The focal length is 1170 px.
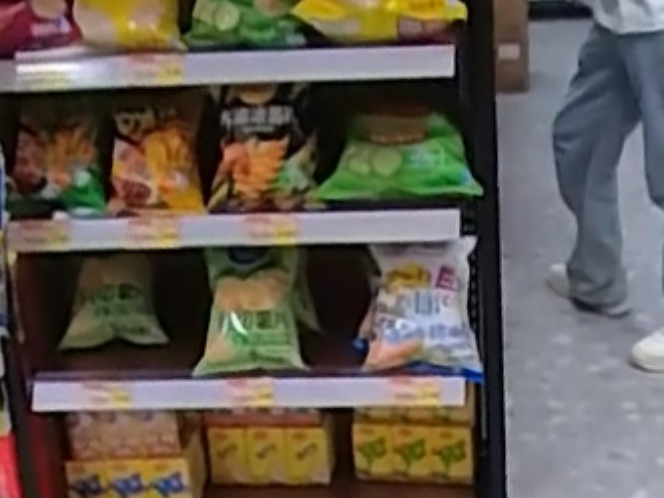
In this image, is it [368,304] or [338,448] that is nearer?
[368,304]

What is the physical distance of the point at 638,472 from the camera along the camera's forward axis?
7.211 ft

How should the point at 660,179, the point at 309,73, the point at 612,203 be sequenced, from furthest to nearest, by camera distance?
the point at 612,203 > the point at 660,179 > the point at 309,73

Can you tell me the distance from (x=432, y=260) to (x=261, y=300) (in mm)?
256

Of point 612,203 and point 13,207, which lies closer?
point 13,207

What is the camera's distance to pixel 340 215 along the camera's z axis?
1.595 metres

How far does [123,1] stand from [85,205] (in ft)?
0.942

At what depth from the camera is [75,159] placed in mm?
1687

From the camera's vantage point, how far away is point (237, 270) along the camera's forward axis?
1760mm

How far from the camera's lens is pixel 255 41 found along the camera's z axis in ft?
5.087

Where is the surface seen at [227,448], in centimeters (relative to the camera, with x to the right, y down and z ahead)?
(-16.8, 32.3, 193.5)

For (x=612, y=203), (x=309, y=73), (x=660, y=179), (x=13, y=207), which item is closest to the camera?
(x=309, y=73)

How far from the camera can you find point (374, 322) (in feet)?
5.546

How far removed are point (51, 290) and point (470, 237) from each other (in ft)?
2.160

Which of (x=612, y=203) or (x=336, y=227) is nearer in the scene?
(x=336, y=227)

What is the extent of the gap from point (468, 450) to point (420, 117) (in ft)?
1.946

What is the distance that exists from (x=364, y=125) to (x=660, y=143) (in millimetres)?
885

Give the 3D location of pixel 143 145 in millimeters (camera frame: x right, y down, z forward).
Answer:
(-266, -146, 1666)

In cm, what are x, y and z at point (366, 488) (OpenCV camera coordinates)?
(5.7, 39.3, 194.9)

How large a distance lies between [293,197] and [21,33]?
440mm

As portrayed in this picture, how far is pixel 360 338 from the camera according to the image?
1.741 meters

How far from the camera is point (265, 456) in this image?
193.8 cm

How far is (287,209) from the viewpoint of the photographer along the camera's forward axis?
1623 millimetres
